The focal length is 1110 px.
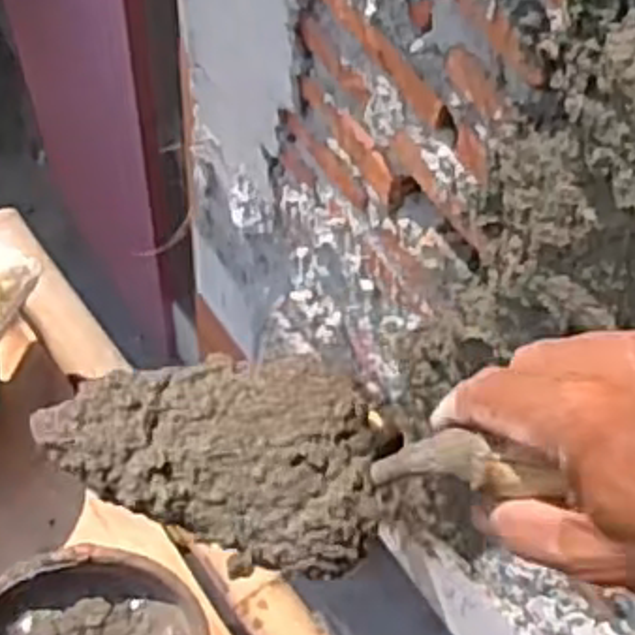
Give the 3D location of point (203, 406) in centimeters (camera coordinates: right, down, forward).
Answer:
(-4.3, 3.4, 41.7)

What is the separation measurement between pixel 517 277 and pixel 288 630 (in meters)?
0.615

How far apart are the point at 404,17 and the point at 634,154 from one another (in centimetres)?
26.3

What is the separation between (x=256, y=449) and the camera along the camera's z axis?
412mm

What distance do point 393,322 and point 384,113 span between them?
309 mm

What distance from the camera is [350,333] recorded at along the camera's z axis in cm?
138.2

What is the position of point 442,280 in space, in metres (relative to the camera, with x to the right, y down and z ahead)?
(0.119, -0.034, 1.080)

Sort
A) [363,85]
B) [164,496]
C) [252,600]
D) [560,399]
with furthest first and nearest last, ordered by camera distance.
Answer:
[252,600], [363,85], [164,496], [560,399]

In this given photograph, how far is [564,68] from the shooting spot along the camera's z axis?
28.83 inches

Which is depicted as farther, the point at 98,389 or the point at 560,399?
the point at 98,389

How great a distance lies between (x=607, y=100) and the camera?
701mm

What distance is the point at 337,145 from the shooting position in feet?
3.699

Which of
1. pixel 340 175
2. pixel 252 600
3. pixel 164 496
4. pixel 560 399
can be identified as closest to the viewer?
pixel 560 399

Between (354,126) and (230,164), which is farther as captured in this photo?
(230,164)

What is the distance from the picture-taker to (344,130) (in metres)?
1.094

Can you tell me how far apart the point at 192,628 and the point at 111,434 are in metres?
0.838

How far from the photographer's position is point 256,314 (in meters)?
1.661

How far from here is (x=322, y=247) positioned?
1.312m

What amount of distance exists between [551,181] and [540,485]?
46.5 centimetres

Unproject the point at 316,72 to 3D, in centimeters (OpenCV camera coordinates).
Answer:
(-0.2, -23.1, 108.3)

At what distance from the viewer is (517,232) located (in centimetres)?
88.5

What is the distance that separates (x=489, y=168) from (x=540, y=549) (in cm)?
55.7

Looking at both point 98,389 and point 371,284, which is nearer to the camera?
point 98,389
